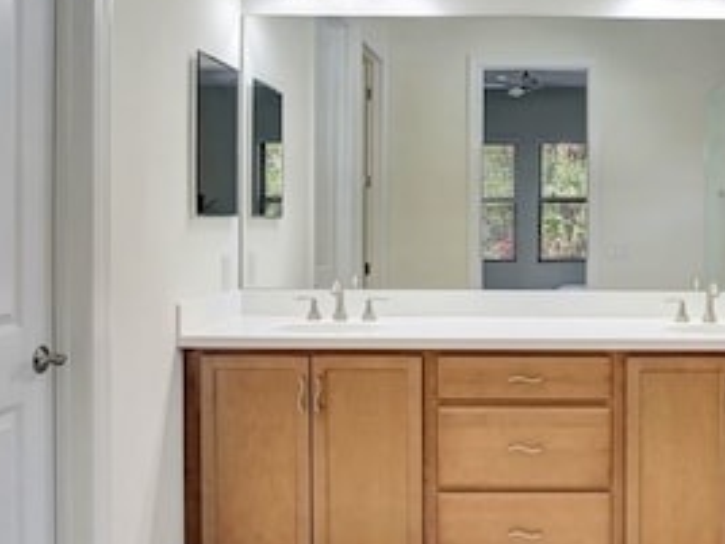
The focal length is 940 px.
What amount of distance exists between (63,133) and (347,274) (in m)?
1.33

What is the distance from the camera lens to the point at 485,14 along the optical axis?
3287 millimetres

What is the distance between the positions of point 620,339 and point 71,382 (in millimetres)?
1452

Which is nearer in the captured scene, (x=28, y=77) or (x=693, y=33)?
(x=28, y=77)

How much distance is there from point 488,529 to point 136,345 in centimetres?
112

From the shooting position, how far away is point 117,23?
2419 millimetres

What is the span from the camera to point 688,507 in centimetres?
266

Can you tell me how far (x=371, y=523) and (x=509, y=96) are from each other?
5.01ft

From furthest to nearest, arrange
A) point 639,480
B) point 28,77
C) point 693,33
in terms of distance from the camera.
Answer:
point 693,33
point 639,480
point 28,77

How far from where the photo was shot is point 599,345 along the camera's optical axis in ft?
8.83

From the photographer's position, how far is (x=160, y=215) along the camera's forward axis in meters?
2.74

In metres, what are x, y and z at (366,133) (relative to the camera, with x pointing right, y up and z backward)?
(0.03, 0.50, -3.42)

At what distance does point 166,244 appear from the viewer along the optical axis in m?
2.79

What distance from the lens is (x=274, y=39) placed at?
3.44 meters

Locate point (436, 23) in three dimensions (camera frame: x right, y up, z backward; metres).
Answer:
(0.27, 0.89, -3.34)

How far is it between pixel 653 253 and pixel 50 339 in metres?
1.94

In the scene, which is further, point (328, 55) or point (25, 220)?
point (328, 55)

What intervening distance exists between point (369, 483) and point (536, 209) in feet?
3.68

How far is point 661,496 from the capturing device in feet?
8.78

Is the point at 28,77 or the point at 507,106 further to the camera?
the point at 507,106

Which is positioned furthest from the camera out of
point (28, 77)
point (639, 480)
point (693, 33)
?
point (693, 33)

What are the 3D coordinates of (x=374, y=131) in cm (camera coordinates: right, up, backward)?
(6, 51, -342)

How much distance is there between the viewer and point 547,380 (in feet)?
8.99
